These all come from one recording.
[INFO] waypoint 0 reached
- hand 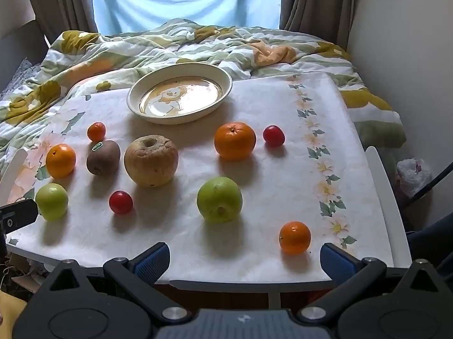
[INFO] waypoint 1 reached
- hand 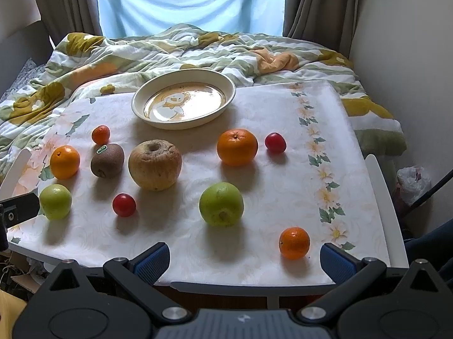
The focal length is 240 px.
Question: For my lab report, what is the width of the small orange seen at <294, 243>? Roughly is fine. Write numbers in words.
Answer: Three centimetres.

